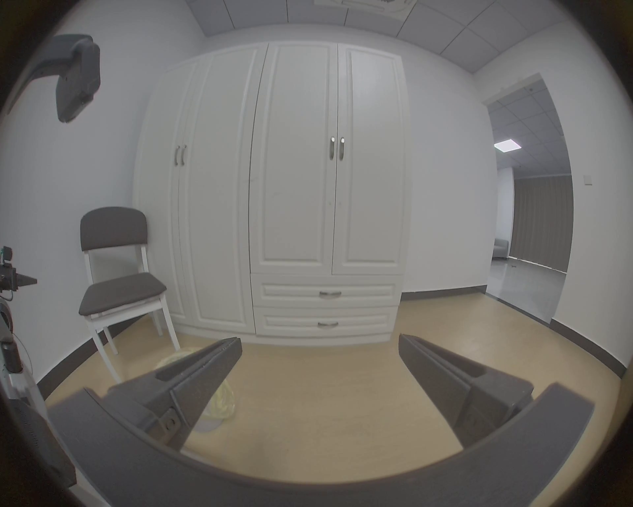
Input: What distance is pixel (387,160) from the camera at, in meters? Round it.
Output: Estimated at 0.73 meters.
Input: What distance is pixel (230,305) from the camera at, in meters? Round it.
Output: Estimated at 0.83 meters.
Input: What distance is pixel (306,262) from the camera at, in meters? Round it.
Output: Estimated at 0.81 meters.
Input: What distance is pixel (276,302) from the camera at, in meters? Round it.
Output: Estimated at 0.84 meters.
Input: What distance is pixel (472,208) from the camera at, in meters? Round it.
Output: Estimated at 1.34 meters.
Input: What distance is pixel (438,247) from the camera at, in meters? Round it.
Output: Estimated at 1.40 meters.
